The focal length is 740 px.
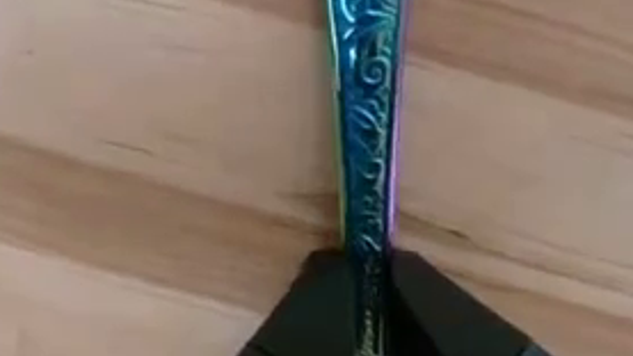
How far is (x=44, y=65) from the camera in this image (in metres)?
0.086

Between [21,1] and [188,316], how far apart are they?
4.5cm

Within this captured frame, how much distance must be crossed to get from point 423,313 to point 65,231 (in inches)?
1.82

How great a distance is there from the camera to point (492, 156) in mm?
91

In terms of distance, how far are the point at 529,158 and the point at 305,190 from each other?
1.09 inches

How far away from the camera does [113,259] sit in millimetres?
96

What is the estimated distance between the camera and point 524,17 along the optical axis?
84 millimetres

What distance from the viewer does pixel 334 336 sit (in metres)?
0.077

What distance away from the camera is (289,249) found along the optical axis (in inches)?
3.77

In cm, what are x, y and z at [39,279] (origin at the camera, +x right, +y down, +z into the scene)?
(-3.6, 1.3, 9.7)

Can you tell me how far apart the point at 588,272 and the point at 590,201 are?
10 mm

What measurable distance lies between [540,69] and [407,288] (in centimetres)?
3.0

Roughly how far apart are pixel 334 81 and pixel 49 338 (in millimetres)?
52

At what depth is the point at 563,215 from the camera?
0.094m

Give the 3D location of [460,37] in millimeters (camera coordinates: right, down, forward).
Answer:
(17, -16, 85)

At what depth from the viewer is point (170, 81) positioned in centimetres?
8.7

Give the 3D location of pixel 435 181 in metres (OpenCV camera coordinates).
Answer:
(0.015, 0.000, 0.092)

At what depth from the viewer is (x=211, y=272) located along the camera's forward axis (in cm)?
9.7
